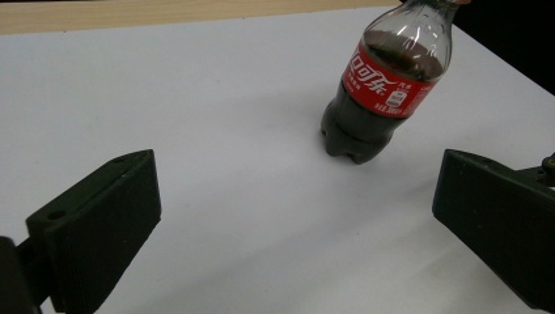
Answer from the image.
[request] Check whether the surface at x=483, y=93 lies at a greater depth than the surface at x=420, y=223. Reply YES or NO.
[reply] YES.
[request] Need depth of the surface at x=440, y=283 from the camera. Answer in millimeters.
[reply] 210 mm.
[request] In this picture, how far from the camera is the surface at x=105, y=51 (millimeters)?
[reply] 282 mm.
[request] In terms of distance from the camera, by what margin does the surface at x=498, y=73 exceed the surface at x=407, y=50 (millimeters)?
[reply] 255 mm.
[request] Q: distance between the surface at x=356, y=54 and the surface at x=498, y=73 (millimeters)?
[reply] 370 mm.
